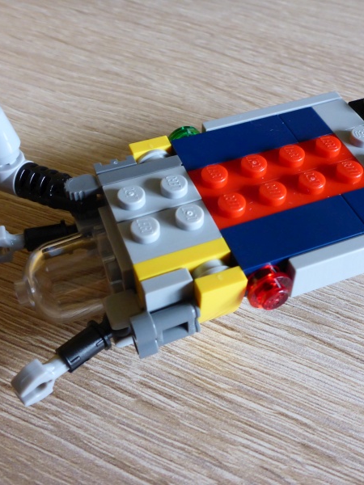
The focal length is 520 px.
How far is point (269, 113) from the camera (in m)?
0.114
